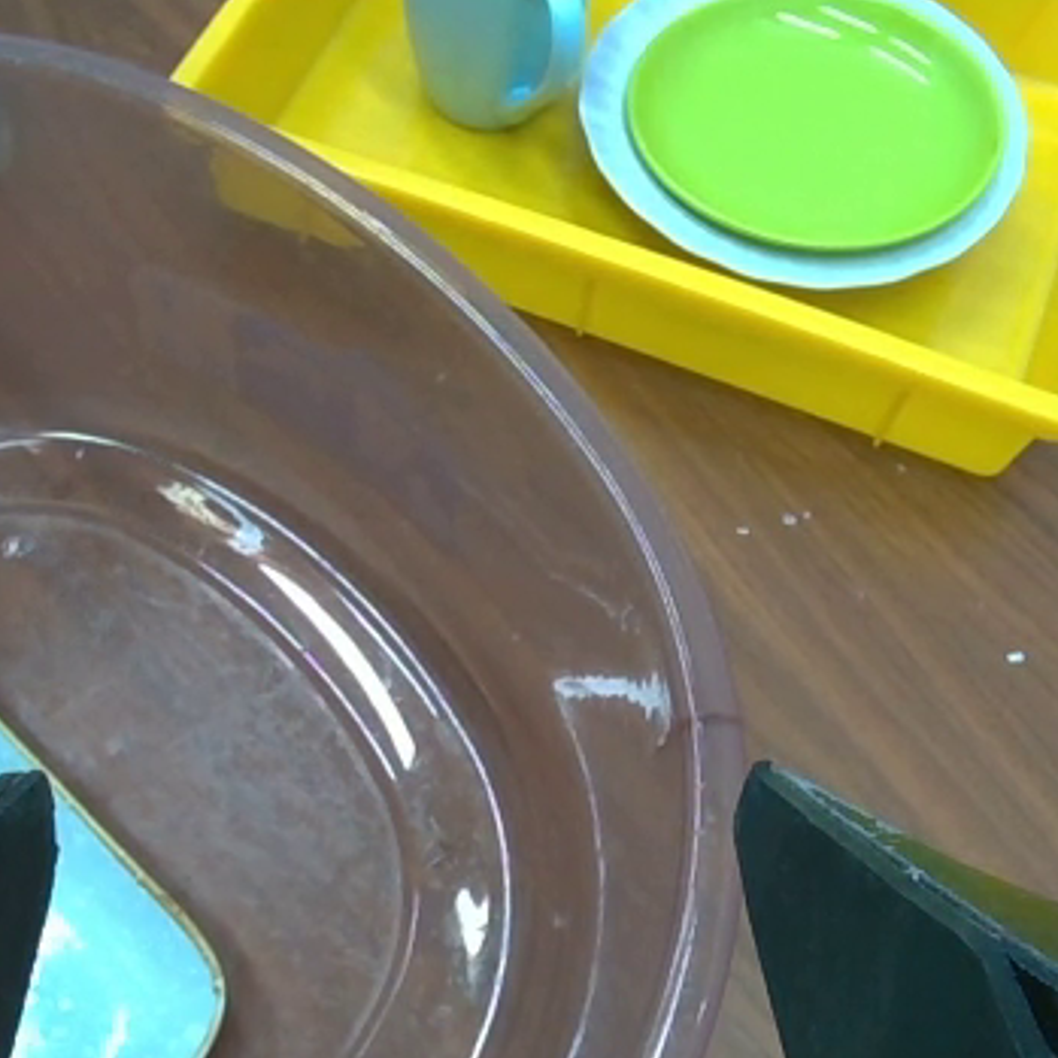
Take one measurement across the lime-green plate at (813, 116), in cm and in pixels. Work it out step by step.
Actual size ≈ 15.1 cm
Edges: (627, 91), (1003, 145)
Size in the image = √((1003 − 627)² + (145 − 91)²) = 380 px
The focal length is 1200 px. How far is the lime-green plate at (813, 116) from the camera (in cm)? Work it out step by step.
Depth = focal length × actual size ÷ size in the image = 1200 × 15.1 ÷ 380 = 47.7 cm
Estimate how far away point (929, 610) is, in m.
0.443
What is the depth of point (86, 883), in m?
0.384
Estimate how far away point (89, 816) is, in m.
0.388
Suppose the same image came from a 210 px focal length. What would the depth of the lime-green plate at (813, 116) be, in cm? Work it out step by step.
Depth = focal length × actual size ÷ size in the image = 210 × 15.1 ÷ 380 = 8.3 cm
